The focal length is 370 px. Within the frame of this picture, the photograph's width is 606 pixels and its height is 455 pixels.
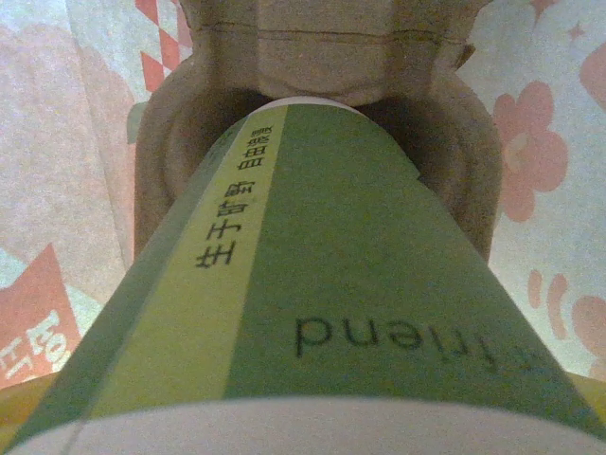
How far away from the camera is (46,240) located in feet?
0.545

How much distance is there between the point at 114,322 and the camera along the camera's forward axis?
0.216ft

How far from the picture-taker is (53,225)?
0.162 metres

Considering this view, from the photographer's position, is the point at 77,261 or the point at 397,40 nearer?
the point at 397,40

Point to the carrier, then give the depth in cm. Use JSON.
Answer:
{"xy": [322, 57], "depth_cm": 13.3}

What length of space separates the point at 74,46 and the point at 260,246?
11.7 cm

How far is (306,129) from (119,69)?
0.252 ft

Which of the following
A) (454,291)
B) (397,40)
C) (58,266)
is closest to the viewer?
(454,291)

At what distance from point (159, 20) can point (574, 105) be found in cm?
14.3

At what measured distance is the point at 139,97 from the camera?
13.6 cm

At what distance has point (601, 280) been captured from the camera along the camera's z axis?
0.146 meters

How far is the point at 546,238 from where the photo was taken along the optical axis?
146mm

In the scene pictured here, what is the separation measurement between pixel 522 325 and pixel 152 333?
6.3 cm

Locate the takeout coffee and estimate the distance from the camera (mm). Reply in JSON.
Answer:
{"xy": [360, 265], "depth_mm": 67}

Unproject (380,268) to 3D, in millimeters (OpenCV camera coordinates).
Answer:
(15, 7, 67)

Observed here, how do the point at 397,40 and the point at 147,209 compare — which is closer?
the point at 397,40

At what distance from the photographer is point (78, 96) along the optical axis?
0.138 m

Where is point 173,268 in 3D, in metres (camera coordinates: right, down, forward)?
(-0.024, 0.008, 0.071)

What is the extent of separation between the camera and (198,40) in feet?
0.428
